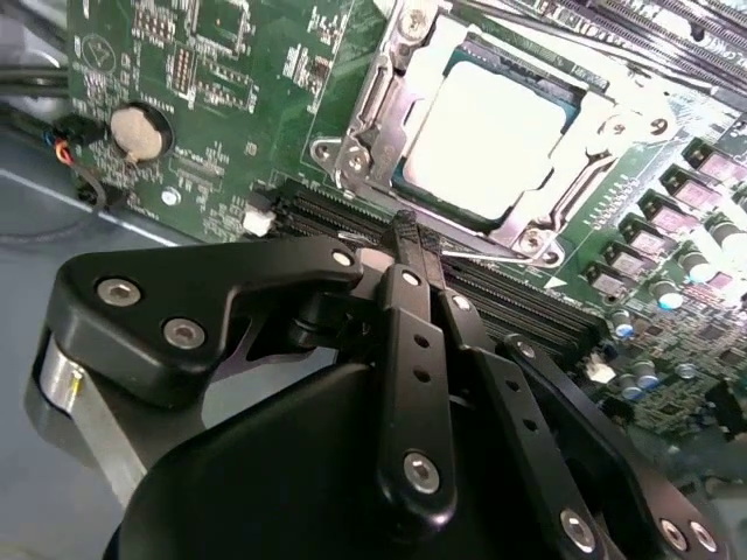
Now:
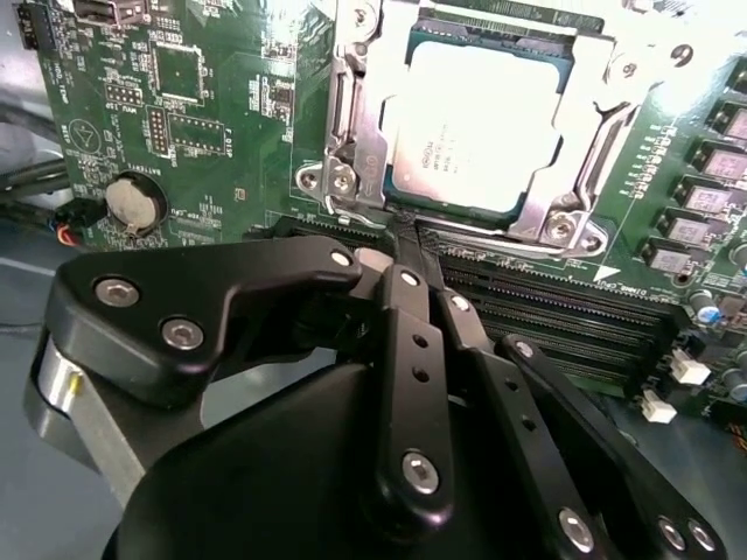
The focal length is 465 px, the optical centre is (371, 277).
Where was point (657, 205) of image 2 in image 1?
[609, 238]
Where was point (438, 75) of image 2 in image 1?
[467, 92]
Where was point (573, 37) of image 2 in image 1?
[584, 91]
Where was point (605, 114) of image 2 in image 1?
[591, 159]
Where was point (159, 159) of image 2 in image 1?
[176, 97]
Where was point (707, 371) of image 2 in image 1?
[613, 374]
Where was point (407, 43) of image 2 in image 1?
[449, 58]
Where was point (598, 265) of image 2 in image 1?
[550, 276]
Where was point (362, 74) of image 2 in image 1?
[401, 73]
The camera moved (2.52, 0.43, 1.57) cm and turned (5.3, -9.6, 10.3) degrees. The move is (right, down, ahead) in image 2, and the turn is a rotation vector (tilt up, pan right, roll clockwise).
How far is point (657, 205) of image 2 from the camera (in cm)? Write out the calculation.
Match in image 1: (609, 238)
Lens distortion: small
Without the rotation = (609, 238) rotated by (-5.3, 9.6, -10.3) degrees = (706, 226)
Shift in x = 706 - 657 = 49 px
Pixels from centre = 706 - 371 = 335 px
Depth = (focal length * move right - pixels from centre * move ahead) / shift = (465 * 2.52 - 335 * 1.57) / 49 = (1171.8 - 525.95) / 49 = 645.85 / 49 = 13.2 cm
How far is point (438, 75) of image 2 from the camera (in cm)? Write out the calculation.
Match in image 1: (467, 92)
Lens distortion: small
Without the rotation = (467, 92) rotated by (-5.3, 9.6, -10.3) degrees = (515, 112)
Shift in x = 515 - 438 = 77 px
Pixels from centre = 515 - 371 = 144 px
Depth = (focal length * move right - pixels from centre * move ahead) / shift = (465 * 2.52 - 144 * 1.57) / 77 = (1171.8 - 226.08) / 77 = 945.72 / 77 = 12.3 cm
